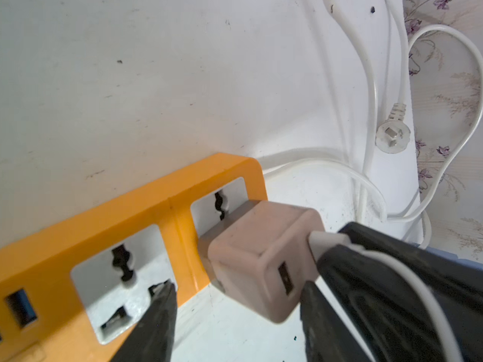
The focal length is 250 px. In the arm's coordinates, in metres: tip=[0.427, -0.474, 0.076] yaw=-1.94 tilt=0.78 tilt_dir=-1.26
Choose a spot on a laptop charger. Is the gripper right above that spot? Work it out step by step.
Laptop charger: at (259, 253)
Going straight down, the gripper lands at: (219, 279)
Error right in the image ≈ 0.007 m
Error up in the image ≈ 0.013 m
Image right, in the arm's axes = (cos(yaw), sin(yaw)) = (cos(-1.94), sin(-1.94)) = (-0.361, -0.933)
Image up, in the arm's axes = (-sin(yaw), cos(yaw)) = (0.933, -0.361)
Move = error right × image right + error up × image up = 0.007 × (-0.361, -0.933) + 0.013 × (0.933, -0.361) = (0.010, -0.011) m
Goal = tip + move = (0.427, -0.474) + (0.010, -0.011) = (0.437, -0.485) m
Length of the move = √(0.010² + (-0.011)²) = 0.015 m
Lined up (within 0.02 m)? 0.015 < 0.02, so yes
